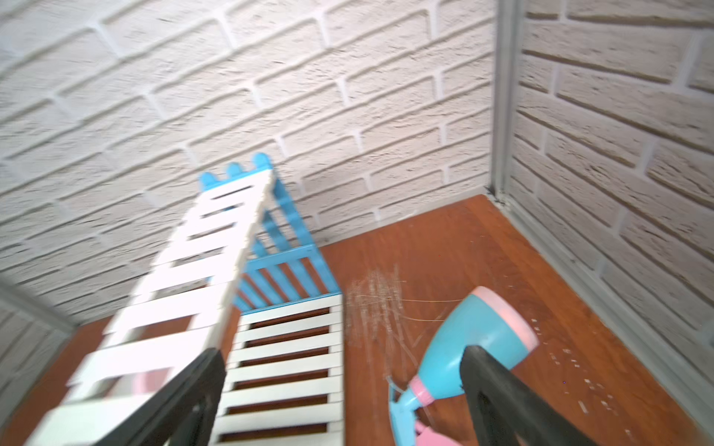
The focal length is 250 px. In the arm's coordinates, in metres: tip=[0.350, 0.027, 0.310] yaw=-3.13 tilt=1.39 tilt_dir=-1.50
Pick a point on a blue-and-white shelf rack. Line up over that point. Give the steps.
Blue-and-white shelf rack: pixel (285, 348)
Spot straight below the gripper: below the picture
Offset right in the picture ≈ -0.213 m
Offset up in the picture ≈ 0.176 m
Picture right, in the arm's axes = (cos(yaw), sin(yaw)) = (cos(-3.13), sin(-3.13)) = (-1.000, -0.012)
Picture up, in the arm's axes = (-sin(yaw), cos(yaw)) = (0.012, -1.000)
Move = offset right × picture right + offset up × picture up = -0.213 × (-1.000, -0.012) + 0.176 × (0.012, -1.000) = (0.215, -0.173) m
Goal = tip + move = (0.350, 0.027) + (0.215, -0.173) = (0.565, -0.146) m
Length of the move = √(0.215² + (-0.173)²) = 0.276 m
Lined up already (within 0.02 m)? 0.276 ≥ 0.02, so no
